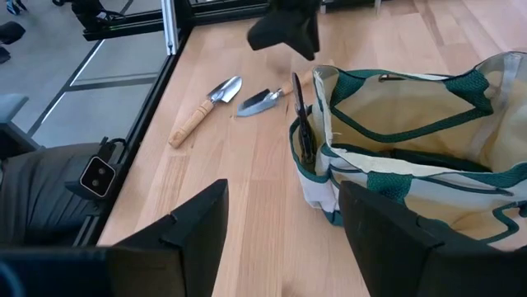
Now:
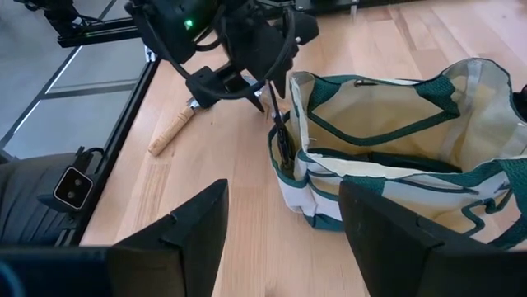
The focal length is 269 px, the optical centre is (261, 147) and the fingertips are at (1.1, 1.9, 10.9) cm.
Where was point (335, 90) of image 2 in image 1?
[359, 85]
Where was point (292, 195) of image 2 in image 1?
[312, 190]
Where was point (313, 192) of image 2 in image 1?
[334, 188]
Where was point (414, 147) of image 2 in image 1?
[440, 145]
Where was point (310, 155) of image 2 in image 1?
[334, 150]
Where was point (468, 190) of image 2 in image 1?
[502, 191]
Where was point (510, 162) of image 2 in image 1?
out of view
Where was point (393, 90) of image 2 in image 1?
[421, 85]
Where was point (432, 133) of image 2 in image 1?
[461, 130]
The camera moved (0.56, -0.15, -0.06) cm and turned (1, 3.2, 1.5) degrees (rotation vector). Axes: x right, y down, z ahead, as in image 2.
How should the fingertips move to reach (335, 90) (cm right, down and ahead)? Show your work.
In image 1: (359, 85)
Lens distortion: small
Without the rotation = (359, 85) rotated by (-1, -3.2, -1.5) degrees = (340, 89)
Parallax in x = 340 - 335 = 5 px, too small to triangulate
Depth ≈ 25.5 cm
Right of the camera = (x - centre x) × depth / focal length = (335 - 261) × 25.5 / 269 = 7.0 cm
Down from the camera = (y - centre y) × depth / focal length = (90 - 147) × 25.5 / 269 = -5.4 cm
From the fingertips = (right, down, depth) - fingertips = (7.0, -5.4, 25.5) - (1.1, 1.9, 10.9) = (5.9, -7.3, 14.6) cm
Between the fingers? no
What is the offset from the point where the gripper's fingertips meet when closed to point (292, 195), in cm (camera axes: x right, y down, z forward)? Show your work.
In image 1: (312, 190)
Lens distortion: small
Without the rotation = (312, 190) rotated by (-1, -3.2, -1.5) degrees = (298, 193)
Parallax in x = 298 - 292 = 6 px, too small to triangulate
Depth ≈ 24.4 cm
Right of the camera = (x - centre x) × depth / focal length = (292 - 261) × 24.4 / 269 = 2.8 cm
Down from the camera = (y - centre y) × depth / focal length = (195 - 147) × 24.4 / 269 = 4.4 cm
From the fingertips = (right, down, depth) - fingertips = (2.8, 4.4, 24.4) - (1.1, 1.9, 10.9) = (1.7, 2.5, 13.5) cm
Between the fingers? no
